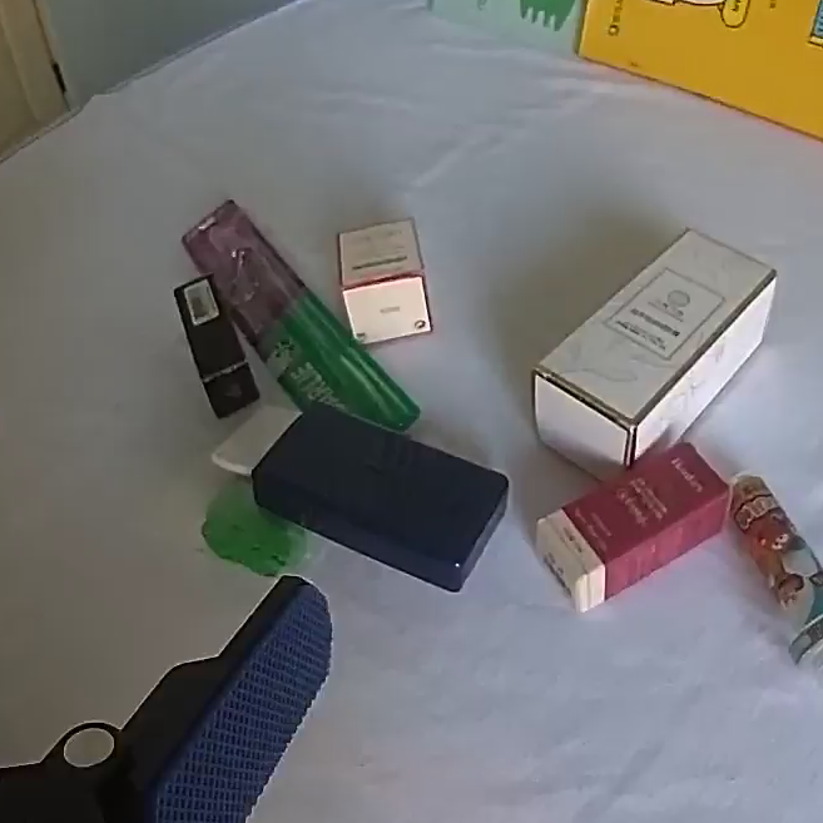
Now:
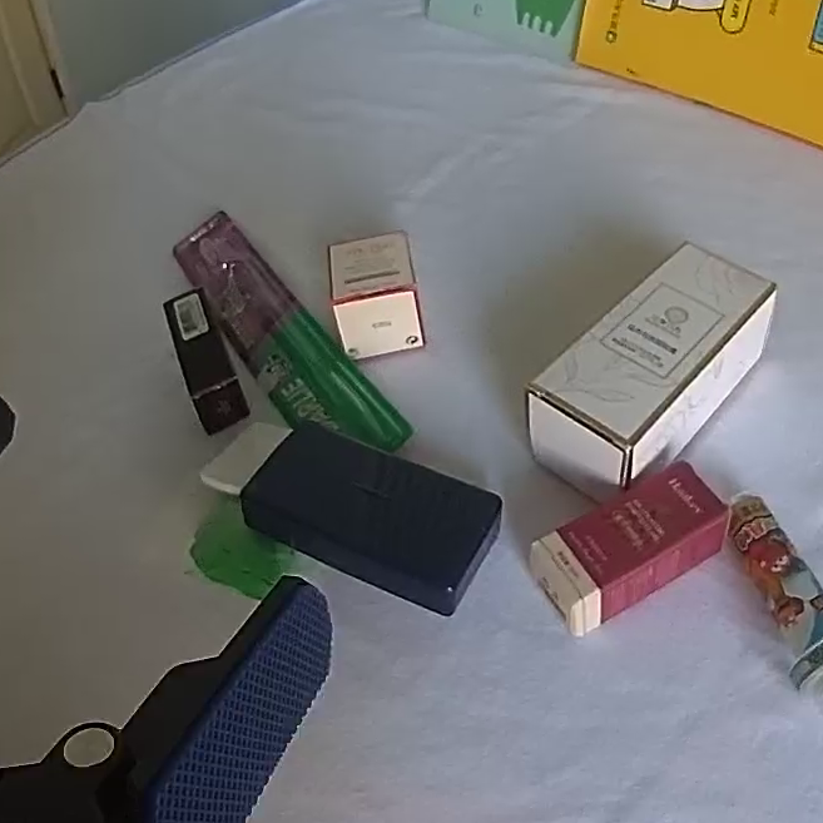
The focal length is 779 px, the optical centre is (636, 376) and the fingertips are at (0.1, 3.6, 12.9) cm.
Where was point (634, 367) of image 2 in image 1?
[637, 349]
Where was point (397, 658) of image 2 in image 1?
[405, 630]
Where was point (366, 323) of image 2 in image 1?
[374, 309]
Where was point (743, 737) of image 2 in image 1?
[743, 709]
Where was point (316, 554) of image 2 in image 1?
[325, 532]
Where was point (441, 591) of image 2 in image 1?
[448, 567]
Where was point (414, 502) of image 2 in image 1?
[421, 481]
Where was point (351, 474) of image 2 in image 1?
[360, 453]
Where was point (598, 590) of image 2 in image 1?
[602, 566]
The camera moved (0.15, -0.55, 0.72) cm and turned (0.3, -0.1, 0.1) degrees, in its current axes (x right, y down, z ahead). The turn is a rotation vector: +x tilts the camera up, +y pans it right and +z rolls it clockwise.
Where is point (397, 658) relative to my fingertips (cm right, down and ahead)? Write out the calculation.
Same point in image 1: (405, 630)
Lens distortion: too large to triangulate
Depth ≈ 24.6 cm
Right of the camera ≈ -8.2 cm
Down from the camera ≈ 9.7 cm
Offset = (right, down, depth) - fingertips = (-8.2, 9.7, 24.6) - (0.1, 3.6, 12.9) = (-8.3, 6.1, 11.7) cm
If I closed now, would that point be between the fingertips? no
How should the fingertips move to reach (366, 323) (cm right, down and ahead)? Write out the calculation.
Same point in image 1: (374, 309)
Lens distortion: too large to triangulate
Depth ≈ 33.0 cm
Right of the camera ≈ -12.0 cm
Down from the camera ≈ -2.3 cm
Offset = (right, down, depth) - fingertips = (-12.0, -2.3, 33.0) - (0.1, 3.6, 12.9) = (-12.1, -5.9, 20.1) cm
If I closed now, would that point be between the fingertips? no
